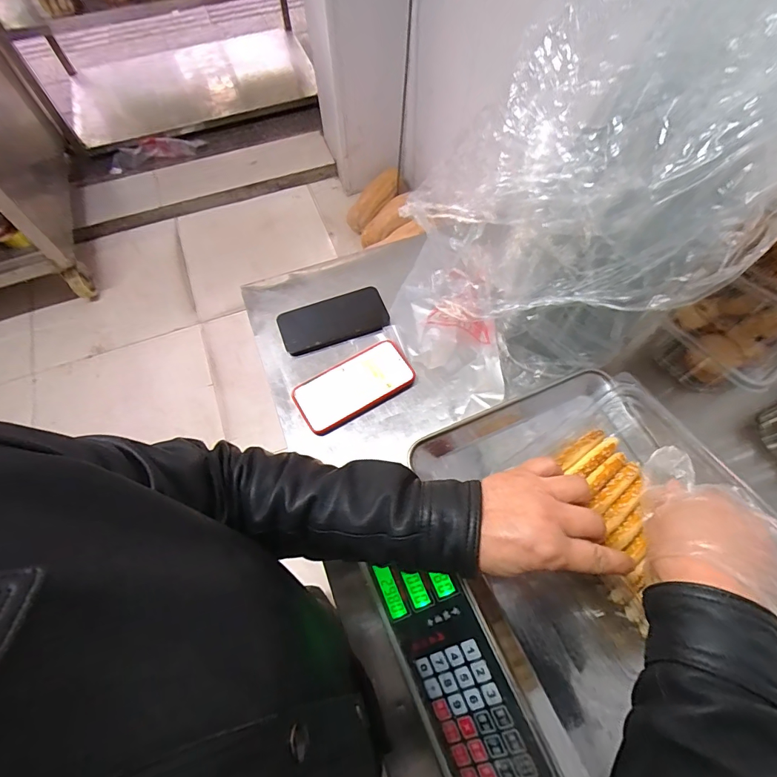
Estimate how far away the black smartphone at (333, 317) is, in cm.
62.0
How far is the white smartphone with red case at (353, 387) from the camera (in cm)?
57.1
